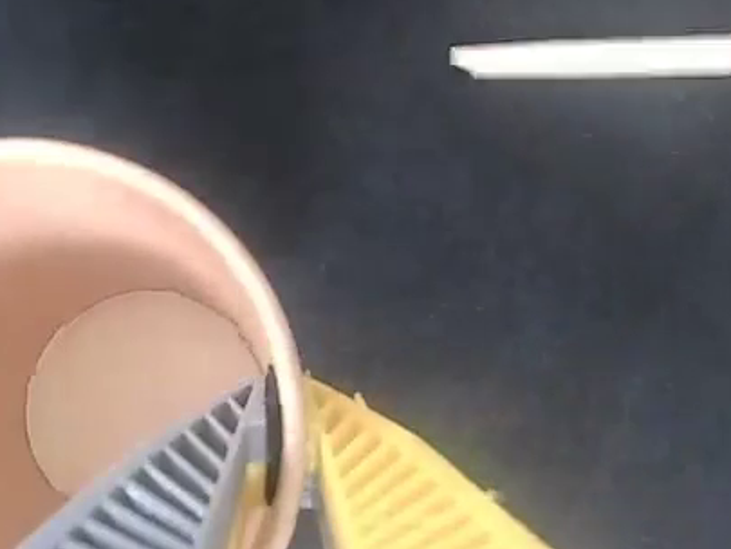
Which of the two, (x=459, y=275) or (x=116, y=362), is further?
(x=459, y=275)

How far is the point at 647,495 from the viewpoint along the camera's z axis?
0.25m

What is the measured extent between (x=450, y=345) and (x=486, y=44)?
8.6 centimetres

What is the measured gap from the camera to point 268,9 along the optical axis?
208 millimetres

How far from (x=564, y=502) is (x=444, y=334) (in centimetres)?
6.9

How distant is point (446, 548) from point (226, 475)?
29 mm

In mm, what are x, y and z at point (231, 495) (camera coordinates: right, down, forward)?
(-17, 29, 106)

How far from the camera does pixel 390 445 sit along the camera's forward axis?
119mm

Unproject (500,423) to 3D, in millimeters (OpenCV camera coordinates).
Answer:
(41, 45, 249)

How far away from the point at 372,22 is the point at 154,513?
14.5 centimetres

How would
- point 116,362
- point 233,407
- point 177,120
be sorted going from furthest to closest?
point 177,120, point 116,362, point 233,407

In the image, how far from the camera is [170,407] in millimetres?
183

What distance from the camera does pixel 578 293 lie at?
0.758 feet

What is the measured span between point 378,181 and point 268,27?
1.93 inches

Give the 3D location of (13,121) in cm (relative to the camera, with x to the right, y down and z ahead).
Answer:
(-9.7, -4.2, 22.6)

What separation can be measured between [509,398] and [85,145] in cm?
14.2

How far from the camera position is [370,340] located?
24.3 centimetres

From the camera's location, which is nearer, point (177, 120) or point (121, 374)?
point (121, 374)

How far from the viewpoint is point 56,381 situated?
0.18 m

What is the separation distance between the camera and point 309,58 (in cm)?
21.2

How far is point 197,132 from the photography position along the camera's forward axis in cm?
22.2

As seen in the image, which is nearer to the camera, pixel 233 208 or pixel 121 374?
pixel 121 374

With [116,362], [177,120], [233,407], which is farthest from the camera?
[177,120]
